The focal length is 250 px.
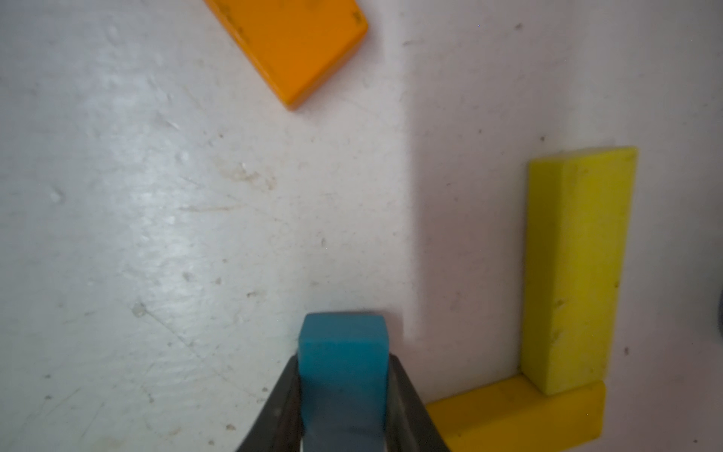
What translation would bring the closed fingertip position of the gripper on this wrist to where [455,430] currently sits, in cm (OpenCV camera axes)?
(4.0, 2.4, 0.4)

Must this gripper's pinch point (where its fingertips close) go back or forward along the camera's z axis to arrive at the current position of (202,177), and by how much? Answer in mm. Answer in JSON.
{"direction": "back", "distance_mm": 18}

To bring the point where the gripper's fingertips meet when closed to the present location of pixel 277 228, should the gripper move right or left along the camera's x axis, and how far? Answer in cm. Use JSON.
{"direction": "left", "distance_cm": 2.6}

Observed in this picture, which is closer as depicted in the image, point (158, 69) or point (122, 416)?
point (158, 69)

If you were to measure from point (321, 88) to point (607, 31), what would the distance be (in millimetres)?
103

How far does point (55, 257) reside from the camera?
7.6cm

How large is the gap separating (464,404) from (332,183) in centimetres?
10.0

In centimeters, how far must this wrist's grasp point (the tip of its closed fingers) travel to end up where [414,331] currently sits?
2.8

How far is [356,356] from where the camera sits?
0.251 feet

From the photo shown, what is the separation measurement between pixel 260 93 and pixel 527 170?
0.096 meters

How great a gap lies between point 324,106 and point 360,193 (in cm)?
2.8

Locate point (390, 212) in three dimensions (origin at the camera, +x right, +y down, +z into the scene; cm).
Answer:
(1.3, -0.4, 8.9)

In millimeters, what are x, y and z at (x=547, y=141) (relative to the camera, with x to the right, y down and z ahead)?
(72, -29, 94)

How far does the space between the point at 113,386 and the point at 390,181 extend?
11.6cm

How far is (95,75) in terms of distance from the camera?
2.64 inches

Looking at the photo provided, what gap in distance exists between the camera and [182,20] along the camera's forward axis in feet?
0.222

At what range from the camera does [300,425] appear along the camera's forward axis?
64mm

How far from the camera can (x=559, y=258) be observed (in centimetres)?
9.0

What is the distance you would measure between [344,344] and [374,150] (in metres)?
0.058

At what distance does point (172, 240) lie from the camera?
0.262 ft

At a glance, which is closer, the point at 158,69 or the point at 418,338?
the point at 158,69

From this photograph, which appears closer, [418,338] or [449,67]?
[449,67]

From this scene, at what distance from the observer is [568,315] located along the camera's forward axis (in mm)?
97

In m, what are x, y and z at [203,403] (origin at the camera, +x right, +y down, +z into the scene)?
(-0.056, 0.062, 0.095)

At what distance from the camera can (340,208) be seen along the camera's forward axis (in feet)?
0.282
